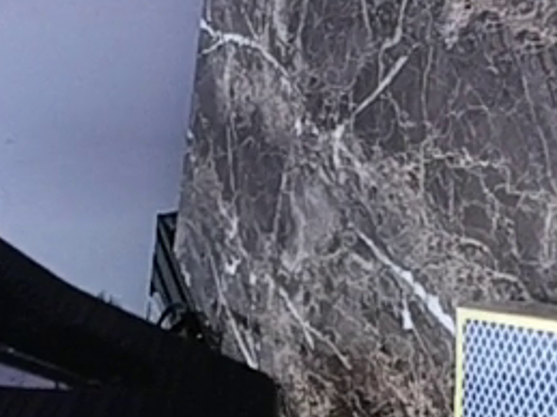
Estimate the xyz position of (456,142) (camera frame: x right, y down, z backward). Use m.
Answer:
(0.058, -0.022, -0.236)

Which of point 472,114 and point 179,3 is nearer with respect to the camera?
point 472,114

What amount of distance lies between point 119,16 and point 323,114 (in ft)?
0.854

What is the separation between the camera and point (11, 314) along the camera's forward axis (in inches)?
3.81

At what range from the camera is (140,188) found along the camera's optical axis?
613 mm

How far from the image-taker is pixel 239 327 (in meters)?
0.439

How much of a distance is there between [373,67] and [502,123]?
0.082m

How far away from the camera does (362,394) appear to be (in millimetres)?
298

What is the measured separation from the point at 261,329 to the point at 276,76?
5.52 inches

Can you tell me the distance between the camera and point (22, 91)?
531 millimetres

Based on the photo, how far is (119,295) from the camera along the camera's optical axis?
2.180 ft

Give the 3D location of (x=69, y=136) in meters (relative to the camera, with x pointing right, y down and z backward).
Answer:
(-0.164, -0.058, -0.566)

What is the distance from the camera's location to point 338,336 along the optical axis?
1.042ft

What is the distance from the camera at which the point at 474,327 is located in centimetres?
19.6

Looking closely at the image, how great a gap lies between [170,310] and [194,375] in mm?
518

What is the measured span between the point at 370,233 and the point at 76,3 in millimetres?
327

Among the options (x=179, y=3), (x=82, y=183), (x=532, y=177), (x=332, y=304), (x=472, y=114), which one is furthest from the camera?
(x=82, y=183)

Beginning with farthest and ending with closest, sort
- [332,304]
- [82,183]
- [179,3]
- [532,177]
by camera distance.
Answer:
[82,183] > [179,3] > [332,304] > [532,177]

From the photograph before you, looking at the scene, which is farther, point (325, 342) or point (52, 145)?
point (52, 145)

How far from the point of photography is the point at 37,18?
0.506 meters

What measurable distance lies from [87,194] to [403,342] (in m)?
0.395

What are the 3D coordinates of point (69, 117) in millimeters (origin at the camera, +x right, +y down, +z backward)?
(-162, -73, -558)

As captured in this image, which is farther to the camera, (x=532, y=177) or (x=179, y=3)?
(x=179, y=3)
